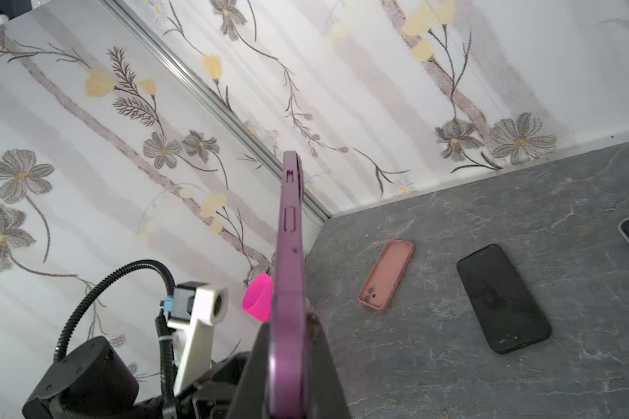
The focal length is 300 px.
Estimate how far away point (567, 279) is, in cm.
39.3
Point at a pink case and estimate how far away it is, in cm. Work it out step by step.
Position in the image: (387, 274)
Edges: (370, 308), (404, 240)
Span in the image = √((404 - 370)² + (308 - 240)²) = 76 px
Actual span ≈ 15.3 cm
Distance from the camera = focal length · actual span / span in the image = 300 · 15.3 / 76 = 60.4 cm
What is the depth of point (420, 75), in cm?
59.8
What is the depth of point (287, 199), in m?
0.12
